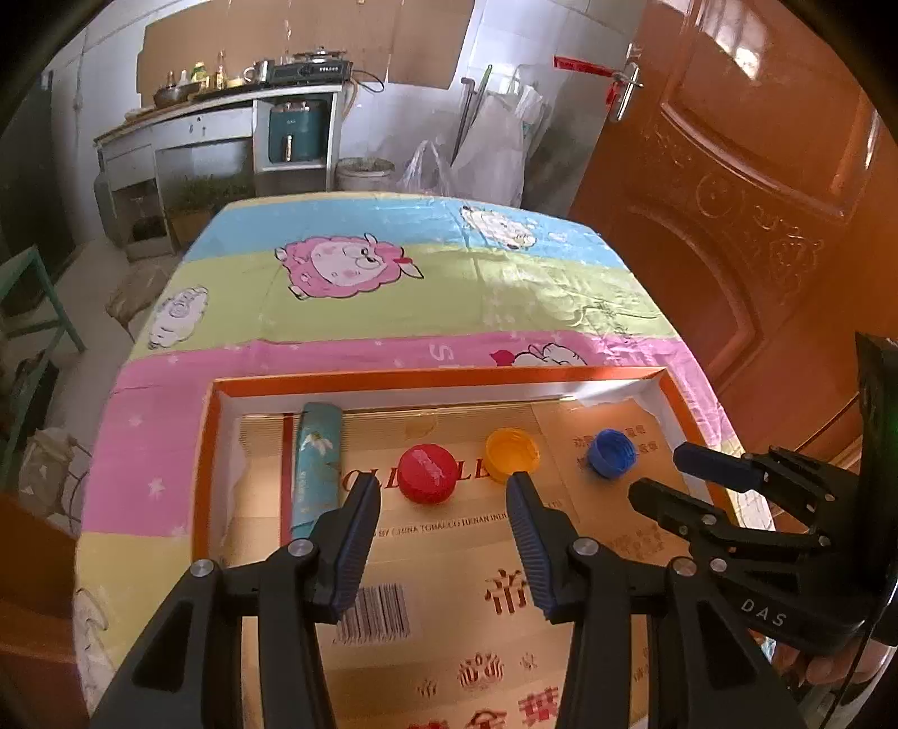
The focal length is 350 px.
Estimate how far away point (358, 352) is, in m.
0.220
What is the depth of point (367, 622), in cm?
12.2
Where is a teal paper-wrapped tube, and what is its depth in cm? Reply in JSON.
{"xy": [316, 461], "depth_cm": 15.3}
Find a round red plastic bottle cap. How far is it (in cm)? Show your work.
Pixel: (428, 473)
Endpoints: (399, 459), (454, 489)
Size in pixels = sqrt((454 - 399)**2 + (489 - 459)**2) = 63 px
Actual size ~ 3.0 cm
Depth = focal length * actual size / size in pixels = 350 * 3.0 / 63 = 16.7 cm
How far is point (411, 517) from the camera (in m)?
0.159
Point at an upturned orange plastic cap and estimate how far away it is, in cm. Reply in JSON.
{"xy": [512, 455], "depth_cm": 18.3}
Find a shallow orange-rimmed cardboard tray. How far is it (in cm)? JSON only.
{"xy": [427, 376], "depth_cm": 18.1}
